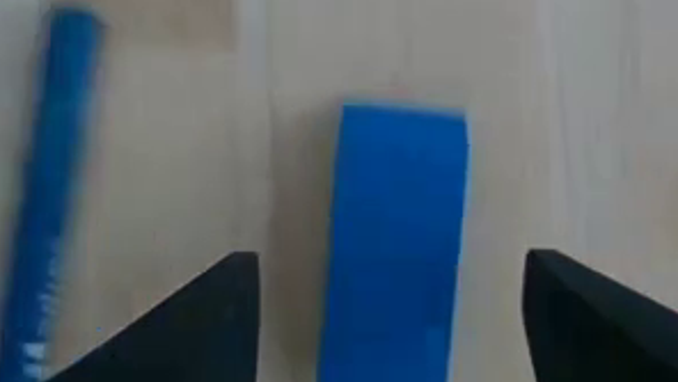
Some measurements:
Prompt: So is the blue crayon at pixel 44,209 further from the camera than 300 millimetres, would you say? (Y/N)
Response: N

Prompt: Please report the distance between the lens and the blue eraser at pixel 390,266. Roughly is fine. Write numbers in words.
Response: one hundred twenty-one millimetres

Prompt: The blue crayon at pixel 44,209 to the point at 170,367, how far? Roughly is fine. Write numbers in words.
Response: sixty-four millimetres

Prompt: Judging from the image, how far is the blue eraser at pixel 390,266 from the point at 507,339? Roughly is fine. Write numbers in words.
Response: twenty-four millimetres

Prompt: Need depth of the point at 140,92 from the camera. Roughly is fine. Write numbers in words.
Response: one hundred twenty-four millimetres

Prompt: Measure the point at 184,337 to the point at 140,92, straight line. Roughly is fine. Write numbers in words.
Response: sixty millimetres

